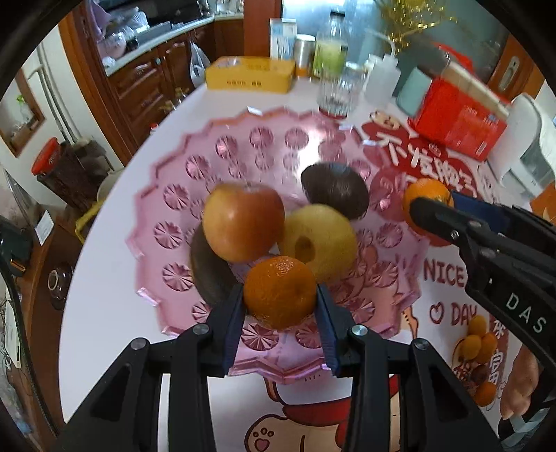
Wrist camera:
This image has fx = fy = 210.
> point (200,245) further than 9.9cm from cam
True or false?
True.
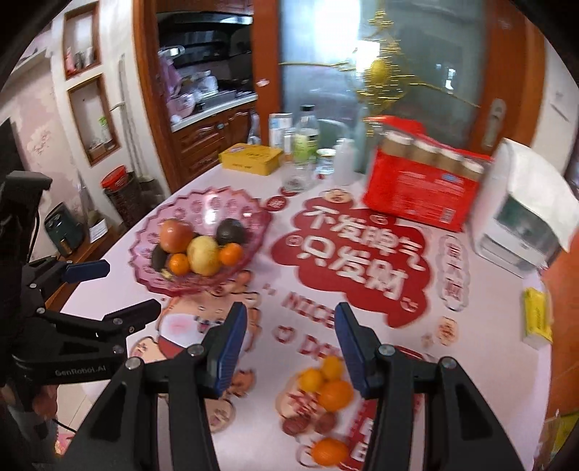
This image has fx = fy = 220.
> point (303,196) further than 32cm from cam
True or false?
True.
